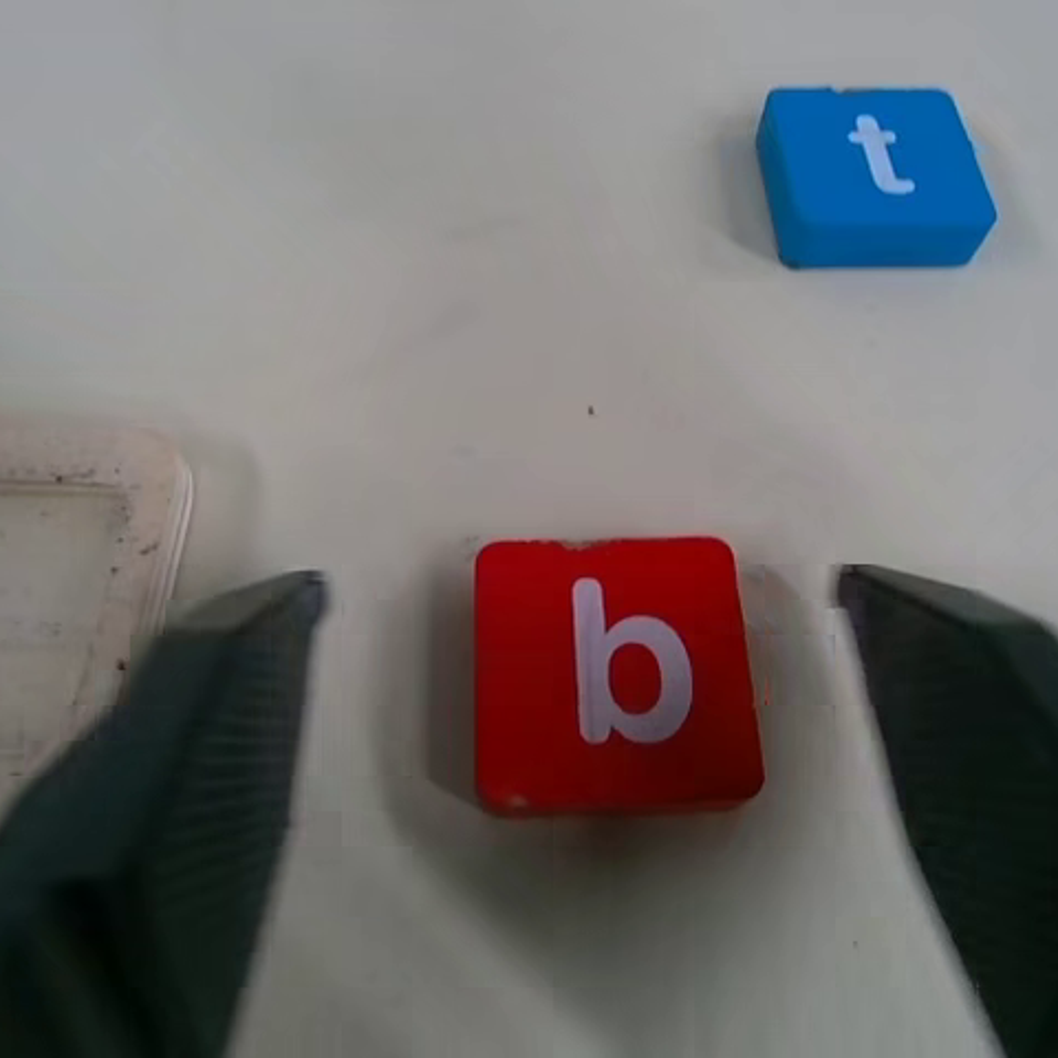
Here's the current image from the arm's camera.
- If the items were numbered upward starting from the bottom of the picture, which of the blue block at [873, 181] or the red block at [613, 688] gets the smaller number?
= the red block
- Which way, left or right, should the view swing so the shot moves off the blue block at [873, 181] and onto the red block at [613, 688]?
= left
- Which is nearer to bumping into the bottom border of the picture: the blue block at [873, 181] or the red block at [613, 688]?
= the red block
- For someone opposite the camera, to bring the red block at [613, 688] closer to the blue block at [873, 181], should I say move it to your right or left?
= left
